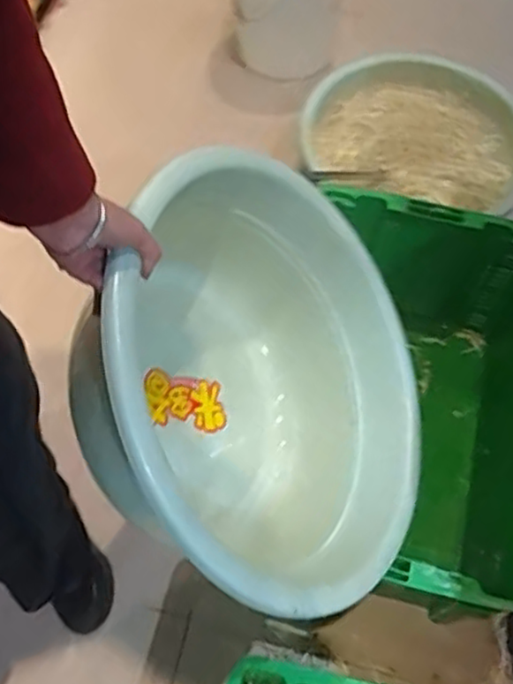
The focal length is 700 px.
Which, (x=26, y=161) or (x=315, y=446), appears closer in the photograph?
(x=26, y=161)

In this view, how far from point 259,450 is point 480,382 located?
63.3cm

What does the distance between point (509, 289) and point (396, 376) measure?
0.511 meters

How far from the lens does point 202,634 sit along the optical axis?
1181 millimetres

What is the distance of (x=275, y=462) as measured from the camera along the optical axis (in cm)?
92.8

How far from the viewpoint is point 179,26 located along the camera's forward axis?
204.4cm

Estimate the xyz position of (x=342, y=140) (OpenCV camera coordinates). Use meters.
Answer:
(0.190, -0.446, 1.568)

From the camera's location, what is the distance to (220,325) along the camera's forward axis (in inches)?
38.45

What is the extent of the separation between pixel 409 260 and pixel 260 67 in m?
0.896

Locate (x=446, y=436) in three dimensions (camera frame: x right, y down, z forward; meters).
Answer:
(0.377, 0.188, 1.383)

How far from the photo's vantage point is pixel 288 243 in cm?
91.3

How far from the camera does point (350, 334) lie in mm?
941

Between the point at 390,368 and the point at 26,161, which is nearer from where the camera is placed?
the point at 26,161

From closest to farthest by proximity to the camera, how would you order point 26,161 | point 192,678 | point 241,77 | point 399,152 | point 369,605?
point 26,161 → point 192,678 → point 369,605 → point 399,152 → point 241,77

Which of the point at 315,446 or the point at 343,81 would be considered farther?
the point at 343,81

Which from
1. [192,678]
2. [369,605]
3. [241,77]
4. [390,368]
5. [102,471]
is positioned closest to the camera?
[102,471]

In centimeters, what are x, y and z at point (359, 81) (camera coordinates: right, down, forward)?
(23.9, -60.1, 164.0)

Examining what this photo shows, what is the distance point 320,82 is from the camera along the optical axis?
1619 millimetres

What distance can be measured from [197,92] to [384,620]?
1.419 metres

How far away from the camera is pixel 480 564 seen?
1163 millimetres

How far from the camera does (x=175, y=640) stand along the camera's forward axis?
117.2cm

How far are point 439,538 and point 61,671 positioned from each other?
698 millimetres

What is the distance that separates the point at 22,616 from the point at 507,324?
103.1 cm
